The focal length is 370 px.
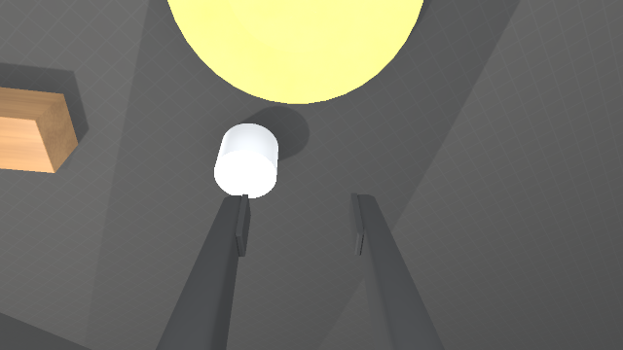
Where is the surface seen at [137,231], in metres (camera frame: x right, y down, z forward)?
(-0.228, 0.075, 0.485)

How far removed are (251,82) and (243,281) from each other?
0.333 meters

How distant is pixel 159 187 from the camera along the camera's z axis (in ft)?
1.441

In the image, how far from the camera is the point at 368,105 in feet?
1.249

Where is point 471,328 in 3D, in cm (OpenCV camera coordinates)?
(29.0, 27.8, 67.1)

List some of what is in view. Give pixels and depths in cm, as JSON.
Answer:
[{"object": "block", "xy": [34, 130], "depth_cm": 32.8}, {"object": "cylinder", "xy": [247, 160], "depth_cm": 35.8}]

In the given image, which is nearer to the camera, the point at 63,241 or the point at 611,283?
the point at 63,241

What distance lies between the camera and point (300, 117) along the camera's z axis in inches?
15.21

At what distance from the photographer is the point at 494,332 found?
685 mm

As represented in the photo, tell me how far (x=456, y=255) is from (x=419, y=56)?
1.034ft

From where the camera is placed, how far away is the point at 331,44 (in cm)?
33.5

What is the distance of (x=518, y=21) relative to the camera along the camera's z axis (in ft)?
1.092

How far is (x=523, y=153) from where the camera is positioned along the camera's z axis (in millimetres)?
426

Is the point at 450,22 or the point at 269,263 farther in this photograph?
the point at 269,263

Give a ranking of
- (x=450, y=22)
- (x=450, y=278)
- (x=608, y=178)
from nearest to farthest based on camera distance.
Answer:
(x=450, y=22)
(x=608, y=178)
(x=450, y=278)

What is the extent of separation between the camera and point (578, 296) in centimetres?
61.7

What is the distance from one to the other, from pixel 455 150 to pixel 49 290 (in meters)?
0.609

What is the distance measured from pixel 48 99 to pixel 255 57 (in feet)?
0.660
